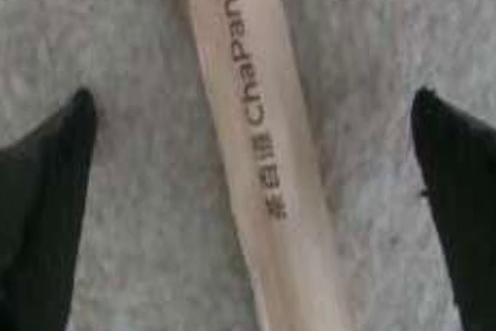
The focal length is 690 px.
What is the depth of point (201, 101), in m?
0.13
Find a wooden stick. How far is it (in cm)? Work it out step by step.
Pixel: (246, 124)
Edges: (214, 126), (305, 105)
Apparent size = √((305 − 214)² + (126 − 105)²) = 93 px
Actual size ≈ 1.6 cm
Depth = focal length × actual size / apparent size = 690 × 1.6 / 93 = 11.9 cm
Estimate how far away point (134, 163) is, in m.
0.13
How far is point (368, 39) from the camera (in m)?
0.13
